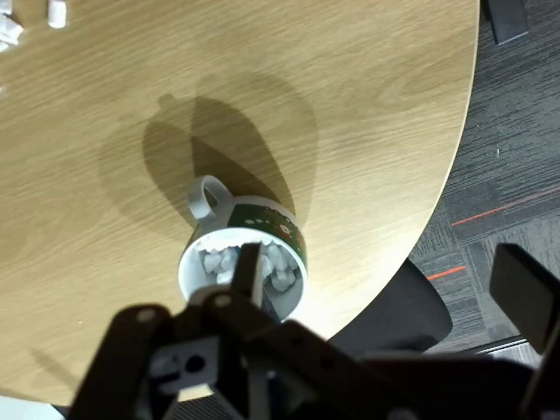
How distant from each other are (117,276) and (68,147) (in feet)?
0.547

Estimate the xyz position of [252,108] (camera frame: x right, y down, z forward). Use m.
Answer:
(-0.026, -0.095, 0.400)

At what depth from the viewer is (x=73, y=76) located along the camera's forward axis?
39.7 centimetres

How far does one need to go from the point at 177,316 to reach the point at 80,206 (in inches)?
15.97

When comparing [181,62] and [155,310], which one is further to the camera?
[181,62]

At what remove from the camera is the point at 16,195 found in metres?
0.472

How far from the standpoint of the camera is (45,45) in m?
0.390

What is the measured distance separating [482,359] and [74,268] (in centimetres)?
51.6

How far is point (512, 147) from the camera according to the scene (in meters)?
1.161

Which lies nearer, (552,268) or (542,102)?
(542,102)

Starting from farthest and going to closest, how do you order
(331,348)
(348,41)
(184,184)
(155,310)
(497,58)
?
(497,58)
(184,184)
(348,41)
(155,310)
(331,348)

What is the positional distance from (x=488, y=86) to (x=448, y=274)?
1.979 ft

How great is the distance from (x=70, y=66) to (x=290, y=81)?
7.82 inches

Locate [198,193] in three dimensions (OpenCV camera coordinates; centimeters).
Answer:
(-7.1, -1.4, 37.5)

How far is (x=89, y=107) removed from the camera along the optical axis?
41.2 centimetres

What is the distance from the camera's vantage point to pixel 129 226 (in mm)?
481

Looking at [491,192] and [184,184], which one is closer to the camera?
[184,184]

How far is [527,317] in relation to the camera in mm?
134

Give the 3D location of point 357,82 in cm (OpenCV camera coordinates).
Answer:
(7.0, -11.5, 38.3)

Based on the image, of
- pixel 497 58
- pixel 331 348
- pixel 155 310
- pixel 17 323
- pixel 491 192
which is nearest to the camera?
pixel 331 348

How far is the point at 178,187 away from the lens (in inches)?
17.68

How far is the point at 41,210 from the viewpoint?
18.94 inches

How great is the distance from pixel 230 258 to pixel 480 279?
1.193m
